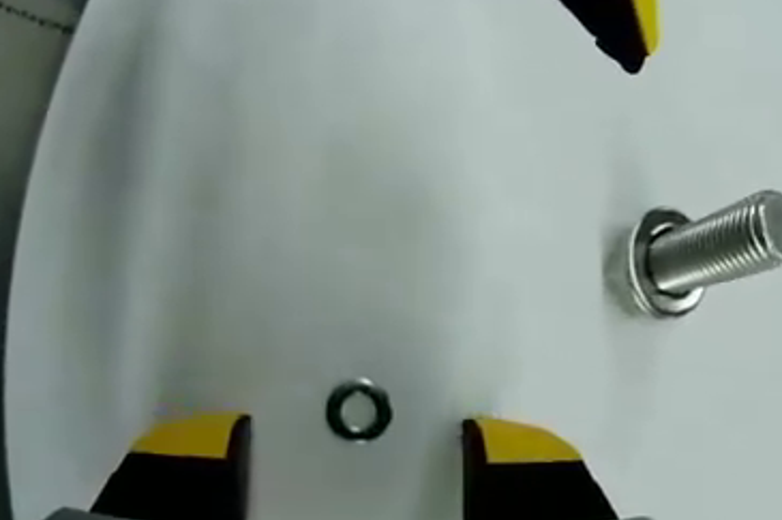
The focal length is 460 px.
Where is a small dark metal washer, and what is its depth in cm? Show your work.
Position in the image: (356, 433)
Endpoints: (326, 410), (391, 410)
Span in the image = 391 − 326 = 65 px
Real span ≈ 1.9 cm
Distance from the camera = focal length × real span / span in the image = 460 × 1.9 / 65 = 13.4 cm
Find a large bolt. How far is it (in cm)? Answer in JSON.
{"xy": [675, 255], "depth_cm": 10.3}
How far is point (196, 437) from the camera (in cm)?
9.5
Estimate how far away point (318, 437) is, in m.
0.124
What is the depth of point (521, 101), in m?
0.149
